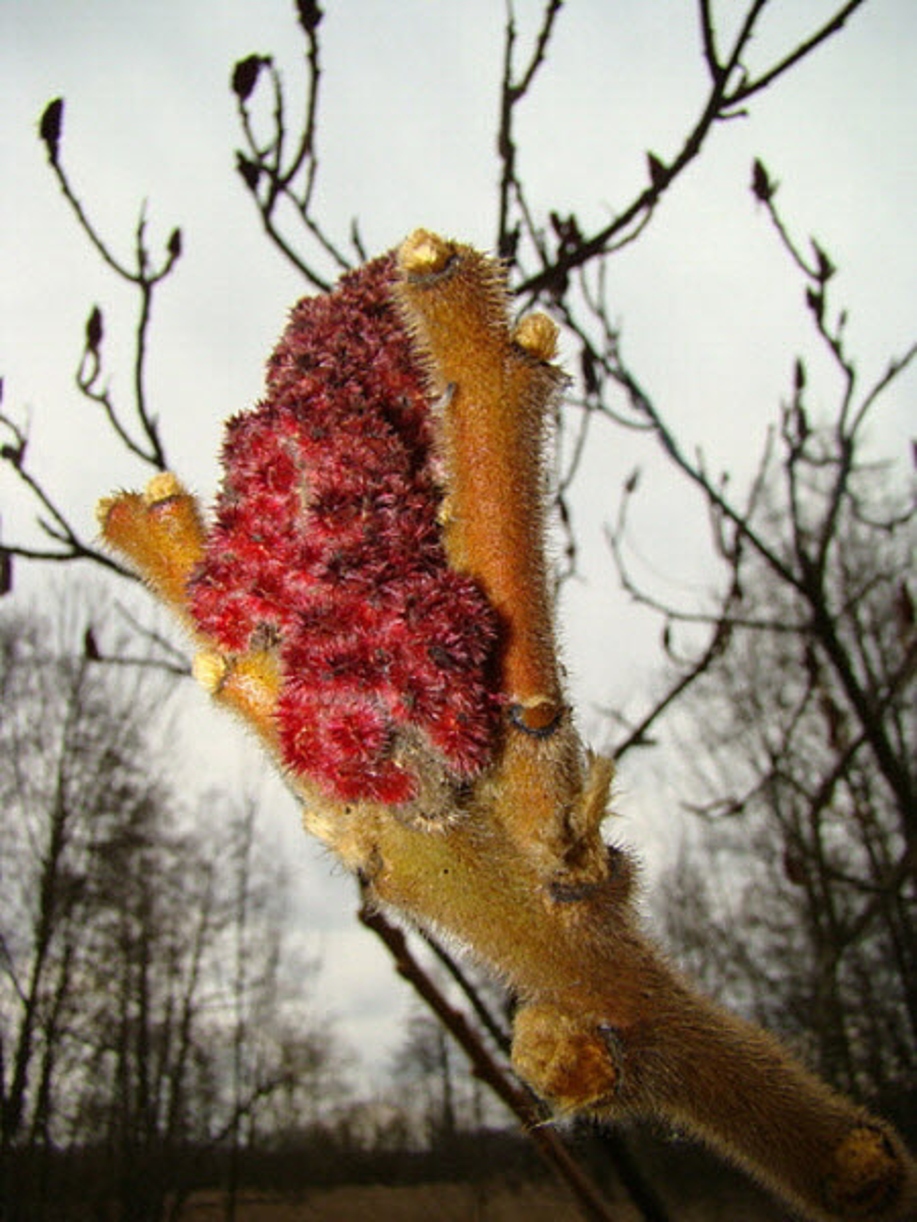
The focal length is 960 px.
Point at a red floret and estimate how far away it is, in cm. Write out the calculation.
Pixel: (349, 554)
Edges: (308, 298), (390, 803)
Apparent size = √((390 - 308)² + (803 - 298)²) = 512 px
True size ≈ 10.0 cm
Distance = focal length × true size / apparent size = 960 × 10.0 / 512 = 18.8 cm
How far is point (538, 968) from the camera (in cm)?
17.3
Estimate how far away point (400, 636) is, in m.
0.18
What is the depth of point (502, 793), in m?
0.18
